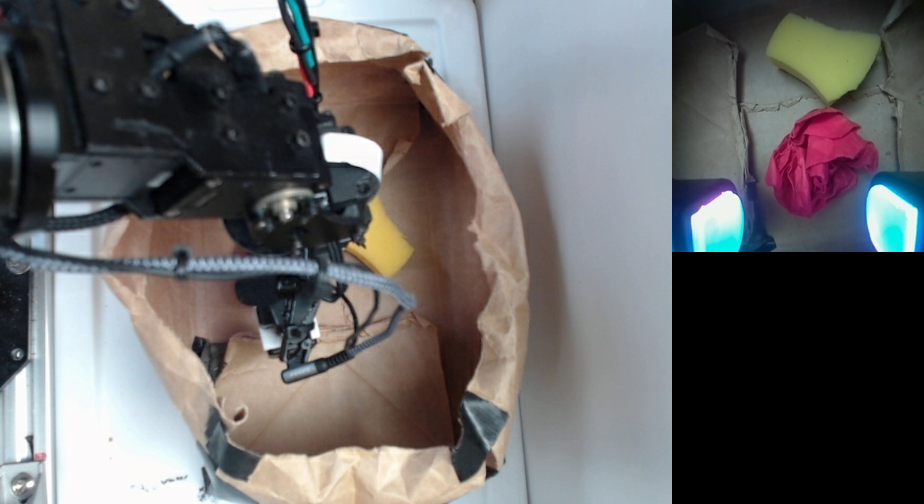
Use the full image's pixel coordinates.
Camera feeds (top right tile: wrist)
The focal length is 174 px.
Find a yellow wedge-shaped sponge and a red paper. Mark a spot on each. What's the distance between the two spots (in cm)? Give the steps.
Yellow wedge-shaped sponge: pixel (824, 54), depth ≈ 8.9 cm
Red paper: pixel (818, 160), depth ≈ 7.4 cm
Offset in the image plane ≈ 5.2 cm
Depth offset = 8.9 - 7.4 = 1.5 cm
Distance = sqrt(offset in the image plane^2 + depth offset^2) = sqrt(5.2^2 + 1.5^2) = 5.4 cm
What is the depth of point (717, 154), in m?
0.120
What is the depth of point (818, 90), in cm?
9.3
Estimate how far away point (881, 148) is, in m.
0.113
